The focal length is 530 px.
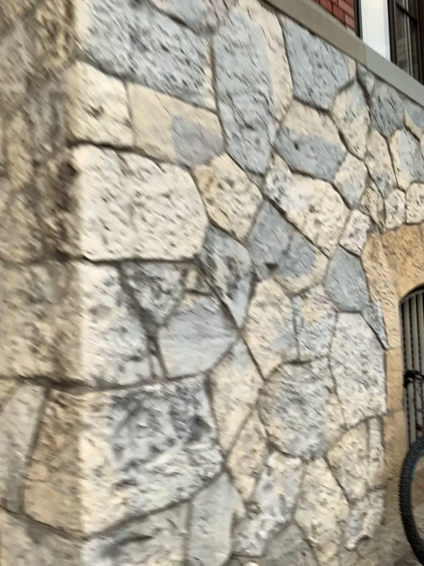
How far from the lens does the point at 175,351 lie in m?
1.82

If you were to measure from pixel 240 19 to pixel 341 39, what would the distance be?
92cm

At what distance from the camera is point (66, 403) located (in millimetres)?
1592

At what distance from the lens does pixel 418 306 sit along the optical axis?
11.1 ft

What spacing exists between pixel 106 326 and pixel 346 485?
1586mm

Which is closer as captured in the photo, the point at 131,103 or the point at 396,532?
the point at 131,103

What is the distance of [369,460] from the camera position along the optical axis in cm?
272

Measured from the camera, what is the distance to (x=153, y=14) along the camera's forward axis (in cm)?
187

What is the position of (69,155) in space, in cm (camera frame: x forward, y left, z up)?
(162, 44, 39)

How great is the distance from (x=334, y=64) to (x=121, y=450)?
7.21 ft

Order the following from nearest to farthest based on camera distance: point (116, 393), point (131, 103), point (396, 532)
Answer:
1. point (116, 393)
2. point (131, 103)
3. point (396, 532)

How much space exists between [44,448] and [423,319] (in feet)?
8.45

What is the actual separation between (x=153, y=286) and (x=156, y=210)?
0.26 m

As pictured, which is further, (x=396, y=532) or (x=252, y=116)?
(x=396, y=532)

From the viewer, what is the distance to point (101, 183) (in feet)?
5.43

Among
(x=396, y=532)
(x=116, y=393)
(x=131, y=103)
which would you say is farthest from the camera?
(x=396, y=532)

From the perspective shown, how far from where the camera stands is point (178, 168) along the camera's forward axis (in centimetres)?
189

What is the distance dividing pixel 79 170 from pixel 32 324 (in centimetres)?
52

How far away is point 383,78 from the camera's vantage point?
3.16 metres

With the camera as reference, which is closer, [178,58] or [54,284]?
[54,284]

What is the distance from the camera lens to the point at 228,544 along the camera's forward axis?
1953mm

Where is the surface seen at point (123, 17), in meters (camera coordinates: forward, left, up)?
(1.77, 0.30, 0.89)

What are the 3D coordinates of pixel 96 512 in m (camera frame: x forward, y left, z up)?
(1.54, 0.33, -0.66)
